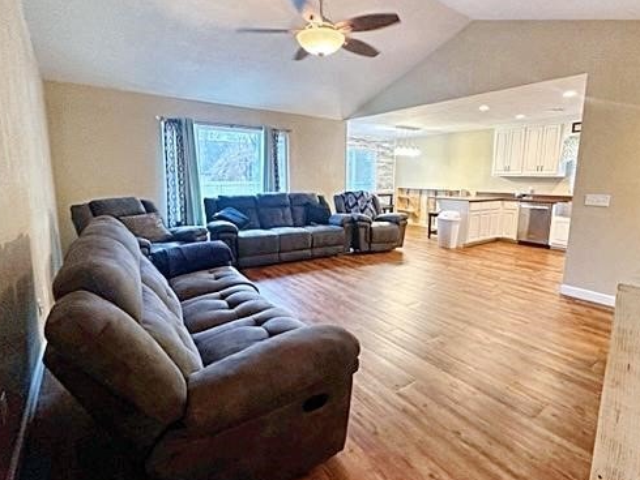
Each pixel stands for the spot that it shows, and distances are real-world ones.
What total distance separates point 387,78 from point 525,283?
3.76 metres

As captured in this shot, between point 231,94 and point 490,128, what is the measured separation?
5309 mm

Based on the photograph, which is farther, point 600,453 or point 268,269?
point 268,269

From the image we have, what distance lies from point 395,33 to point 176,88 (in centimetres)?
315

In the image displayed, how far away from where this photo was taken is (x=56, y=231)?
435cm

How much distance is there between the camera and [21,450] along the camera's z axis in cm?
165

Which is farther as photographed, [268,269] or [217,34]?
[268,269]

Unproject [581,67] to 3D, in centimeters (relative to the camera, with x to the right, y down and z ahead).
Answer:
(270, -178, 334)

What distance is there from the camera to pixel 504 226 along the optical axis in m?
6.85

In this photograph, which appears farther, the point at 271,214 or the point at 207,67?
the point at 271,214

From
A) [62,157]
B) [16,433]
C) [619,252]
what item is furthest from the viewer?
[62,157]

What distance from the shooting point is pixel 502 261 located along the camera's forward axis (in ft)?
17.2

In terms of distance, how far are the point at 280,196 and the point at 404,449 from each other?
179 inches

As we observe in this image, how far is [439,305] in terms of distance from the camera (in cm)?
341

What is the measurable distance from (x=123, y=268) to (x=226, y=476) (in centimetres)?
88

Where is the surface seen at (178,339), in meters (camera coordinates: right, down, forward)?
(-0.55, 0.39, 1.43)

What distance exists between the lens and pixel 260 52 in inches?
174

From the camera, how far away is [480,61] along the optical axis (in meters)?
4.31

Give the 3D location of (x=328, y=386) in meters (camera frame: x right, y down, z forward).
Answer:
(0.04, 0.58, 1.39)

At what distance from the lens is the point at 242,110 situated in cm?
596

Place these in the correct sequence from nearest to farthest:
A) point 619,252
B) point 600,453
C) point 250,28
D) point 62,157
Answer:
point 600,453 → point 619,252 → point 250,28 → point 62,157

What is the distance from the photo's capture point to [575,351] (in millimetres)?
2502

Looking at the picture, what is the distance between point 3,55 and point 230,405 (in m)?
2.29
